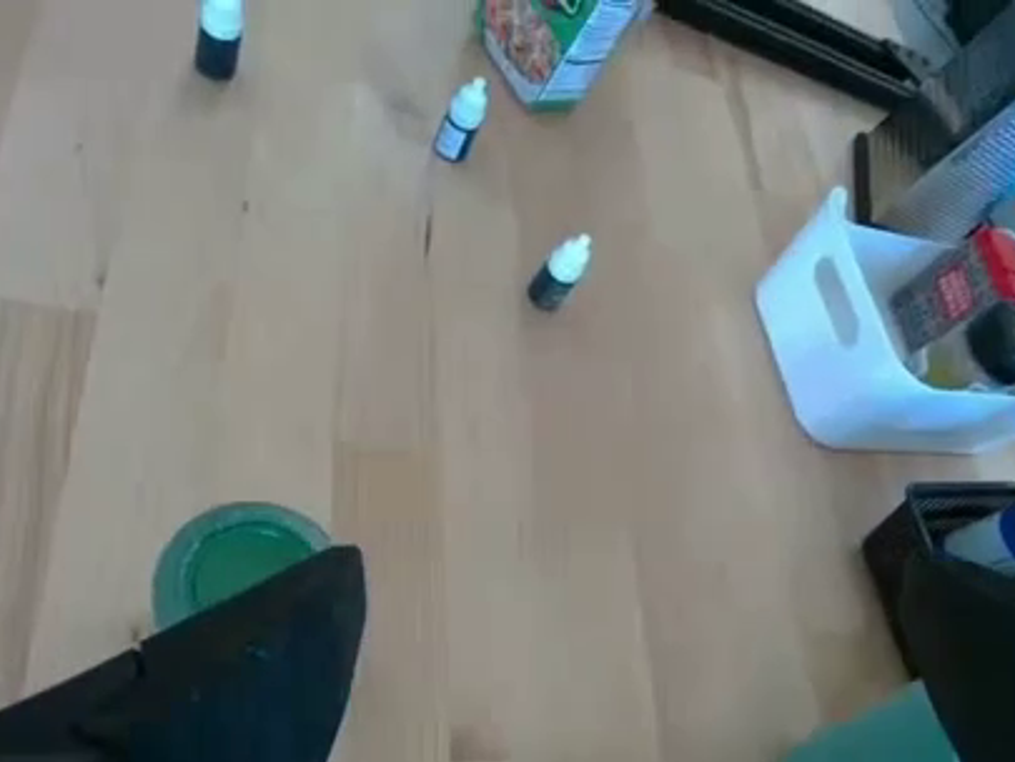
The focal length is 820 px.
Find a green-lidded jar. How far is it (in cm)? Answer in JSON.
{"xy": [246, 540], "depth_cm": 19.9}
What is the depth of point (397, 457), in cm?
35.1
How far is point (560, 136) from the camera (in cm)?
50.3
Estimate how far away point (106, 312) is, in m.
0.321
